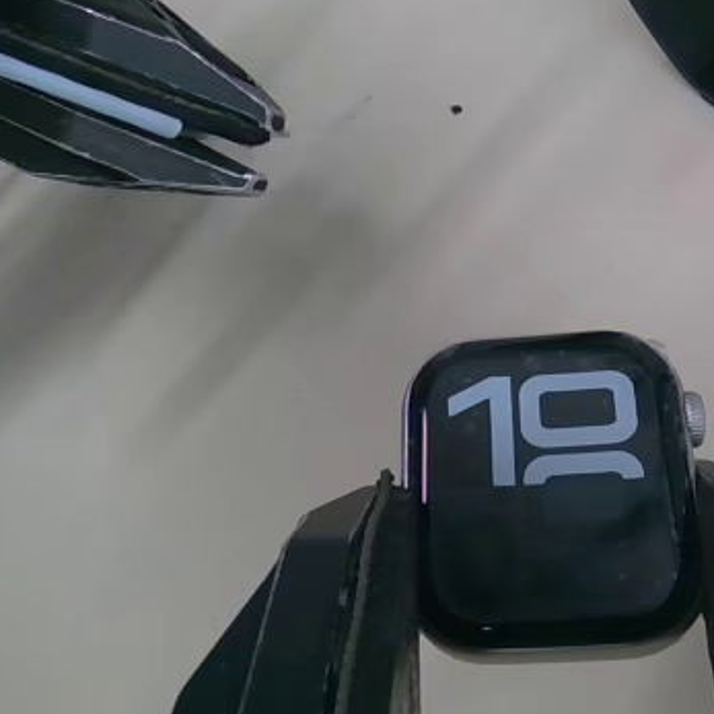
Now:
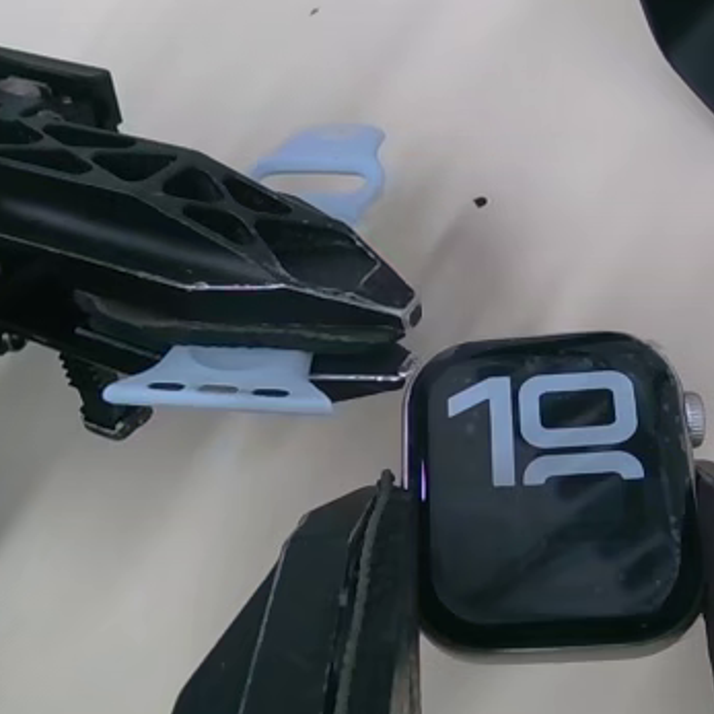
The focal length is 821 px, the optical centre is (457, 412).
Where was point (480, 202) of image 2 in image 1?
[455, 110]
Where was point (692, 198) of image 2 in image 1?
[636, 125]
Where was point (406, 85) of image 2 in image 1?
[403, 12]
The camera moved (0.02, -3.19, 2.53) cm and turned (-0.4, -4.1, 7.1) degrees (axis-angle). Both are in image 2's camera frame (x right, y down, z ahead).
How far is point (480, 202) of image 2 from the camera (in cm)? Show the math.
Match in image 1: (455, 110)
Lens distortion: small
With the camera's turn undone = (455, 110) rotated by (0.4, 4.1, -7.1) degrees = (476, 102)
Parallax in y = 102 - 202 = -100 px
Pixels from centre = 102 - 412 = -310 px
Depth = (focal length * move down - pixels from centre * move ahead) / parallax = (821 * (-3.19) - (-310) * 2.53) / (-100) = (-2618.99 - (-784.3)) / (-100) = -1834.69 / (-100) = 18.3 cm
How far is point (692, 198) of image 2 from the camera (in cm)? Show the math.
Match in image 1: (636, 125)
Lens distortion: small
With the camera's turn undone = (636, 125) rotated by (0.4, 4.1, -7.1) degrees = (661, 90)
Parallax in y = 90 - 198 = -108 px
Pixels from centre = 90 - 412 = -322 px
Depth = (focal length * move down - pixels from centre * move ahead) / parallax = (821 * (-3.19) - (-322) * 2.53) / (-108) = (-2618.99 - (-814.66)) / (-108) = -1804.33 / (-108) = 16.7 cm
